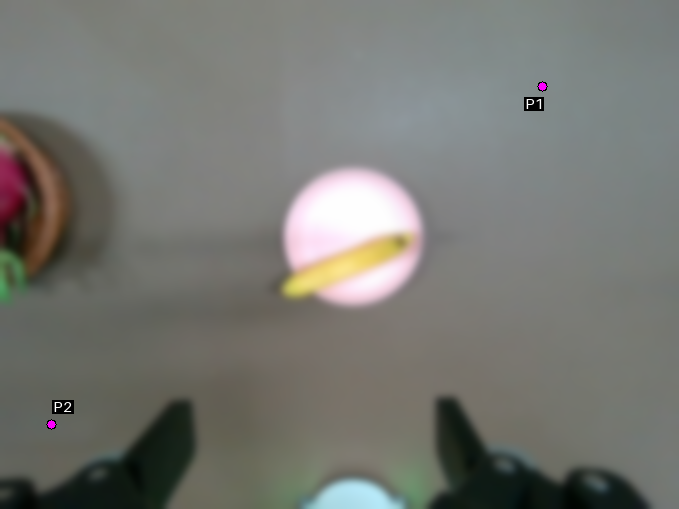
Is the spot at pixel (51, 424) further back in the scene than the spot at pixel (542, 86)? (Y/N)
Y
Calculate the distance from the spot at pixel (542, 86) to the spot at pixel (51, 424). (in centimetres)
92.7 cm
